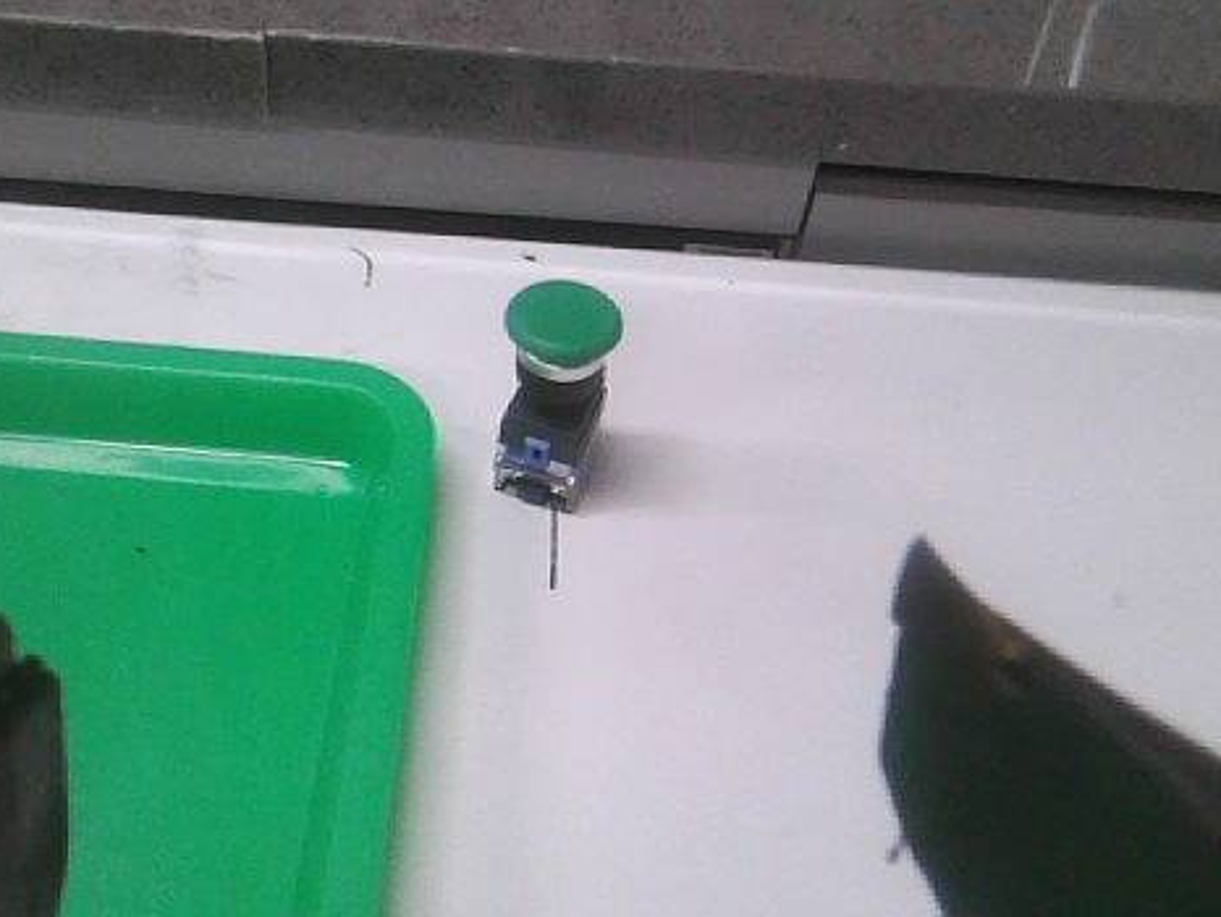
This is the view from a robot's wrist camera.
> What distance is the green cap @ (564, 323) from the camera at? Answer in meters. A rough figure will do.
0.41
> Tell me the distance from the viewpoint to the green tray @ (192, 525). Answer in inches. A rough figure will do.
17
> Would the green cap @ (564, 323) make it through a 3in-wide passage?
yes
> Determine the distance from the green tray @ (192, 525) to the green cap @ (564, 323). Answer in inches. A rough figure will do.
6
